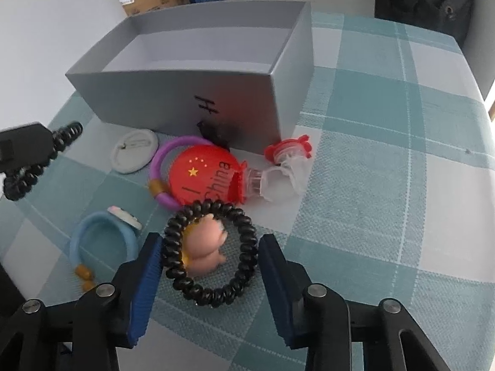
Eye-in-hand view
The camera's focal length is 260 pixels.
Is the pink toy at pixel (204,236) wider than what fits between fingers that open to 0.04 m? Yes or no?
no
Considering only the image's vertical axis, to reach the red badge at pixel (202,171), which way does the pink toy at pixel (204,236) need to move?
up
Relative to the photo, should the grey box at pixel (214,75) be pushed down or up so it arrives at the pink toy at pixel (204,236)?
down
